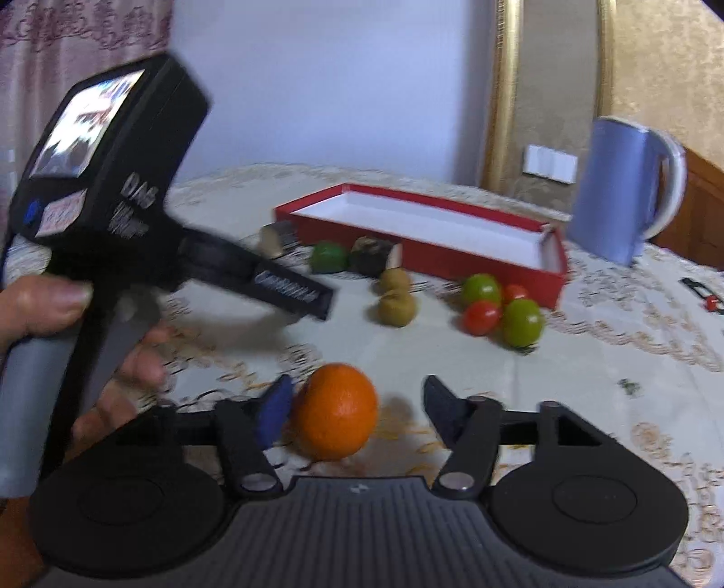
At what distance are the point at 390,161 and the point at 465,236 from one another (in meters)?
0.74

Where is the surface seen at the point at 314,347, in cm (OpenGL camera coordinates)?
(-2.9, -2.9, -21.8)

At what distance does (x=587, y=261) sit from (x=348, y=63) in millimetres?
960

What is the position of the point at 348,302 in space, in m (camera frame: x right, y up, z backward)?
(-0.008, 0.000, -0.269)

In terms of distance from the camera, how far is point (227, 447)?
0.220 feet

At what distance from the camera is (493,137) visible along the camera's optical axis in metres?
0.86

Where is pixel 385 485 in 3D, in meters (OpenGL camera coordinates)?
(0.005, -0.034, -0.056)

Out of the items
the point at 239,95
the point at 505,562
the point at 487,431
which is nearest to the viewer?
the point at 505,562

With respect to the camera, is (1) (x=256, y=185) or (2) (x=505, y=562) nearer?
(2) (x=505, y=562)

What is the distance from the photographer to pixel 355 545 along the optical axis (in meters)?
0.04

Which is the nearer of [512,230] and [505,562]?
[505,562]

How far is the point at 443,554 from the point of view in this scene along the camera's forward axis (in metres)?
0.04

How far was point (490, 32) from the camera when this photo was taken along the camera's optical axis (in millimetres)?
746

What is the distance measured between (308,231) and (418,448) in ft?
0.85

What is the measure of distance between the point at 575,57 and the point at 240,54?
44.96 inches

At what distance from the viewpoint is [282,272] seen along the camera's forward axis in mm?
149

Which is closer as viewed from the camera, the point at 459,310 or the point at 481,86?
the point at 459,310

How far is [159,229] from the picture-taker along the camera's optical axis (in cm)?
10.9

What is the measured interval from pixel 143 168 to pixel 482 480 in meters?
0.13

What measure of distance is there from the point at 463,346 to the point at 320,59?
1115 millimetres

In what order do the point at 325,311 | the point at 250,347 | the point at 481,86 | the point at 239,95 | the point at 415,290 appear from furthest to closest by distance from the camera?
the point at 239,95 > the point at 481,86 > the point at 415,290 > the point at 250,347 > the point at 325,311

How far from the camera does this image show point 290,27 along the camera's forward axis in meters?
0.87

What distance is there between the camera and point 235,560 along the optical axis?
0.119 ft
